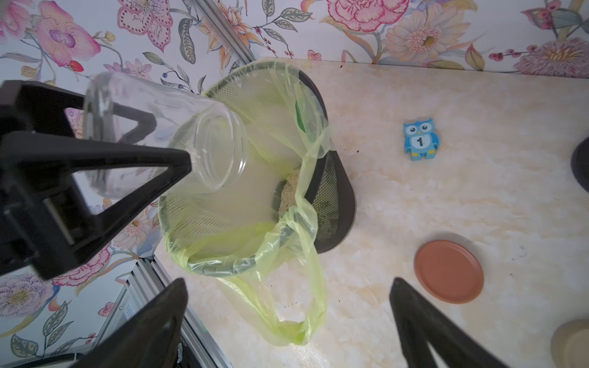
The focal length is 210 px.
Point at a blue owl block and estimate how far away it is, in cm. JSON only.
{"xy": [422, 141], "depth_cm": 37.3}
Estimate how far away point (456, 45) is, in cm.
35.9
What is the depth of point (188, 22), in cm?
57.3
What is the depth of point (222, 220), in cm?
31.3
